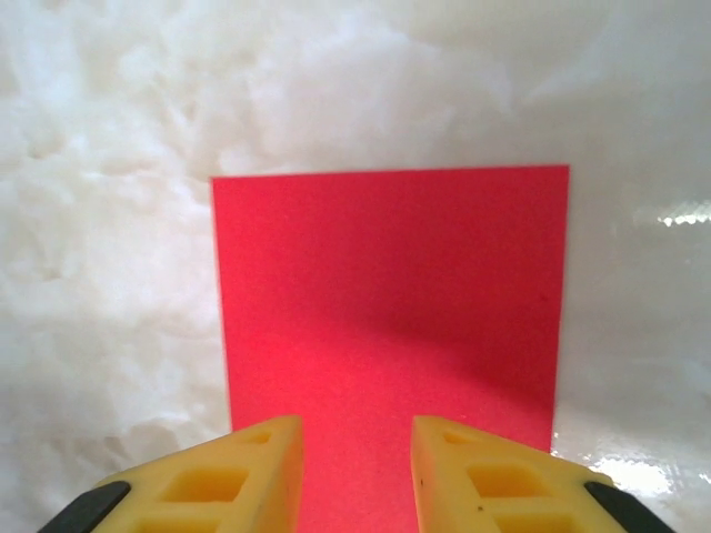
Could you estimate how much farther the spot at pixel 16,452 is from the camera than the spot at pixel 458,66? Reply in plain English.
Roughly 98 millimeters farther from the camera.

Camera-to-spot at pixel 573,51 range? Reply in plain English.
87 millimeters.

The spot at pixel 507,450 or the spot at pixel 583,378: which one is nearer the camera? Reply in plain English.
The closer one is the spot at pixel 507,450.

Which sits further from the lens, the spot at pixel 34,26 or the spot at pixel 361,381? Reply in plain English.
The spot at pixel 34,26 is more distant.

